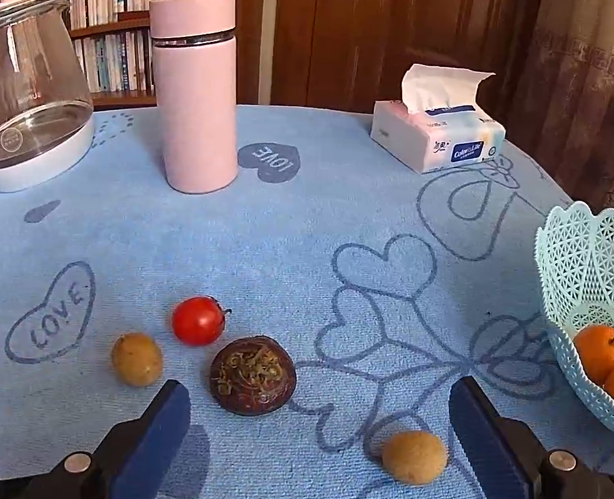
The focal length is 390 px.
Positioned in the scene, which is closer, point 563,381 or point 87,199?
point 563,381

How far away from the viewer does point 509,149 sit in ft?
1.44

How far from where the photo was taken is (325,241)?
0.874 feet

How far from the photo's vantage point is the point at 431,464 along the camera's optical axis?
0.14 metres

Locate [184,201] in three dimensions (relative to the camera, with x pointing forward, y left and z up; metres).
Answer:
(0.295, 0.098, 0.040)

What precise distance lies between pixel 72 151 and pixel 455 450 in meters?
0.41

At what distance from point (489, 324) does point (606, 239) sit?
0.480ft

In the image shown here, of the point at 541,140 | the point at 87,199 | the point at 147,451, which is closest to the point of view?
the point at 147,451

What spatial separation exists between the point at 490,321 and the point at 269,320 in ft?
0.45

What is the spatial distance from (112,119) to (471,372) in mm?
467

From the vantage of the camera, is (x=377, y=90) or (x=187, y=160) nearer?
(x=187, y=160)

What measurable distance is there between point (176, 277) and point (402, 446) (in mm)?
165

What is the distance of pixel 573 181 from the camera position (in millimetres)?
757

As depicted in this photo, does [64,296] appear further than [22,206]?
No

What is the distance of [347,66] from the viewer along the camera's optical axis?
114.5cm

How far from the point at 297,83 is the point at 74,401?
4.035 feet

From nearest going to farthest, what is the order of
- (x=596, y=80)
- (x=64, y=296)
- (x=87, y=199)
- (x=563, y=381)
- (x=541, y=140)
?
(x=563, y=381) < (x=64, y=296) < (x=87, y=199) < (x=596, y=80) < (x=541, y=140)

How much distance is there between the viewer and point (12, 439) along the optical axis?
0.13m

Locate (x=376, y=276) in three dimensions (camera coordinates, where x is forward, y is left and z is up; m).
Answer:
(0.244, -0.044, -0.017)

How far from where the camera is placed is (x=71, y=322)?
0.643 feet

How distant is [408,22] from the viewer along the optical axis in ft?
3.35

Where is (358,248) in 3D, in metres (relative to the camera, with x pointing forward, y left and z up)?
(0.263, -0.035, 0.001)

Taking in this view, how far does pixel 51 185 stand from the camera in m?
0.31
